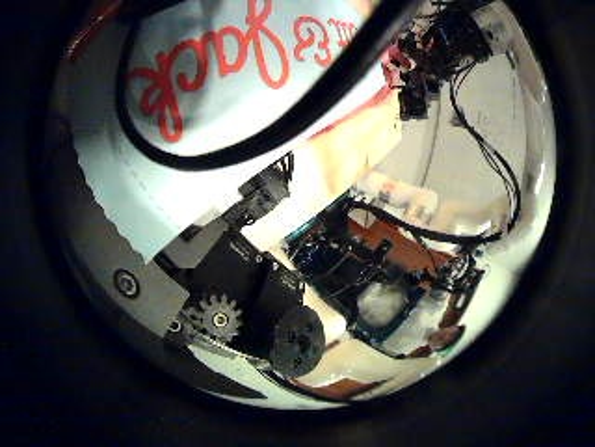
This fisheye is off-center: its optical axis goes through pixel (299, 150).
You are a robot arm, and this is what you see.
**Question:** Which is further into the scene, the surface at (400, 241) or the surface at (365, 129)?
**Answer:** The surface at (400, 241), it's more distant.

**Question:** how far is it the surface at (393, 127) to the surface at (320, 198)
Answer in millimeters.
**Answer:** Estimated: 460 millimetres.

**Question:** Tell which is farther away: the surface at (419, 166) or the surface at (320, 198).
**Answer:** The surface at (419, 166) is further away.

